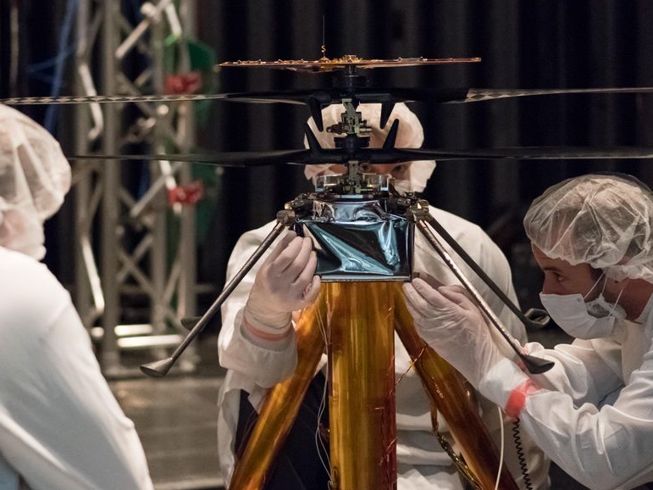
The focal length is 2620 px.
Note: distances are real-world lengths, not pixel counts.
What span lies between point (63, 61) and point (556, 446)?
19.7 feet

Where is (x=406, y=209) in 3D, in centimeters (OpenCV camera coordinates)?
(12, -5, 379)

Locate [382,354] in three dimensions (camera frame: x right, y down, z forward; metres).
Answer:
(0.08, 0.16, 3.91)

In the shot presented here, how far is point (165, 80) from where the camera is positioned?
9426mm

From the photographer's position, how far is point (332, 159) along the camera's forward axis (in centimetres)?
378

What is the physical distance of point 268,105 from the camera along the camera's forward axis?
33.6 feet

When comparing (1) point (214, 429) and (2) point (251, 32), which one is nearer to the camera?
(1) point (214, 429)

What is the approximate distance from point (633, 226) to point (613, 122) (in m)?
6.89

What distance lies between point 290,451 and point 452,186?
604cm

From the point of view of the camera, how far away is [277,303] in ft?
13.0

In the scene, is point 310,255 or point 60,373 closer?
point 60,373

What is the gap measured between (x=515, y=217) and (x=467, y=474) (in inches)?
250

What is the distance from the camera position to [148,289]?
948cm

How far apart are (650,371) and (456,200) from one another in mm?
6941

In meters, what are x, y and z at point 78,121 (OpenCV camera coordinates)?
(-0.87, -0.43, 9.18)

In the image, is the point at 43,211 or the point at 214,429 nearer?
the point at 43,211

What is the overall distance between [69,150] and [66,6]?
571 millimetres

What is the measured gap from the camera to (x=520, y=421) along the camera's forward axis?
409cm

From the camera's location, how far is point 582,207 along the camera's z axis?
3887 millimetres

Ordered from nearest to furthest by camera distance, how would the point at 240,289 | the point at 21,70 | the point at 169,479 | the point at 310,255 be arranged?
the point at 310,255 < the point at 240,289 < the point at 169,479 < the point at 21,70

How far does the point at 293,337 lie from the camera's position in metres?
4.28

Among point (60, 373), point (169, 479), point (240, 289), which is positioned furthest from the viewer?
point (169, 479)

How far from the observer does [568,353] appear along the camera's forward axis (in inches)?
175
